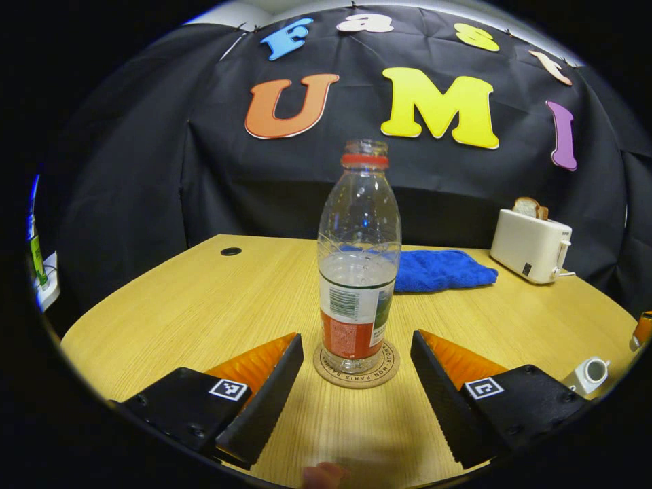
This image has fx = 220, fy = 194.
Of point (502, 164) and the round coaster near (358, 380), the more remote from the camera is point (502, 164).
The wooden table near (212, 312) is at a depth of 27.0 centimetres.
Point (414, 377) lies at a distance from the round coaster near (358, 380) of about 5.6 centimetres.
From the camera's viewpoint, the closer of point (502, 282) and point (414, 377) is point (414, 377).
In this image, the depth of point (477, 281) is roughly 31.5 centimetres.
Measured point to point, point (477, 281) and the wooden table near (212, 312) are 44.1 centimetres apart.
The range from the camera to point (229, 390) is 6.6 centimetres.
